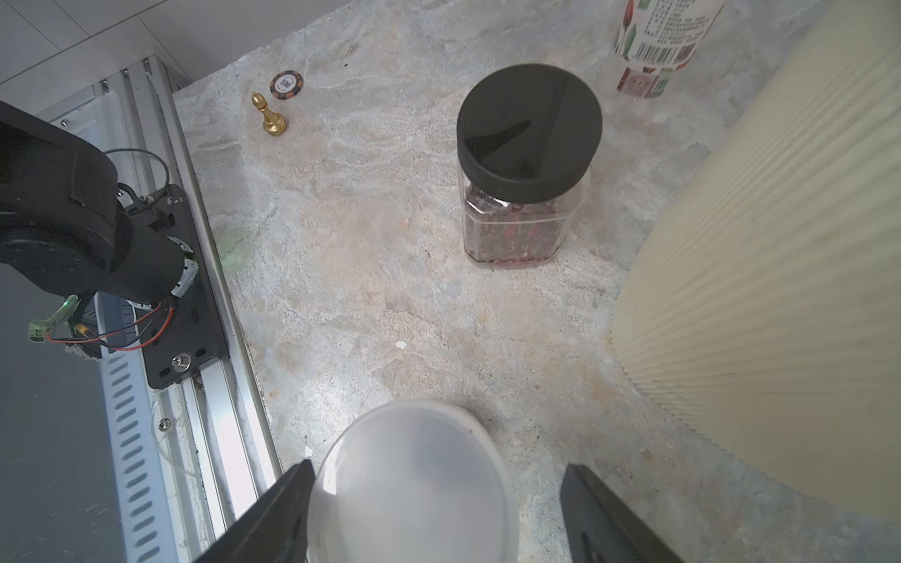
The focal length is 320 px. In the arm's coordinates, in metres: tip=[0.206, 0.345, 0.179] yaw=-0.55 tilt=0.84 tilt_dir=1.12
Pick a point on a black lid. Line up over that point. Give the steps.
Black lid: pixel (527, 131)
Where the gripper would land: (460, 448)
Offset right in the image ≈ 0.048 m
Offset up in the image ≈ 0.172 m
Image right, in the arm's axes = (cos(yaw), sin(yaw)) = (cos(-0.55), sin(-0.55)) = (0.853, -0.523)
Image up, in the arm's axes = (-sin(yaw), cos(yaw)) = (0.523, 0.853)
Move = offset right × image right + offset up × image up = 0.048 × (0.853, -0.523) + 0.172 × (0.523, 0.853) = (0.131, 0.122) m
Target = tip + move = (0.206, 0.345) + (0.131, 0.122) = (0.337, 0.467) m
Distance to move = √(0.131² + 0.122²) = 0.179 m
Lined up before the move (within 0.02 m)? 0.179 ≥ 0.02, so no
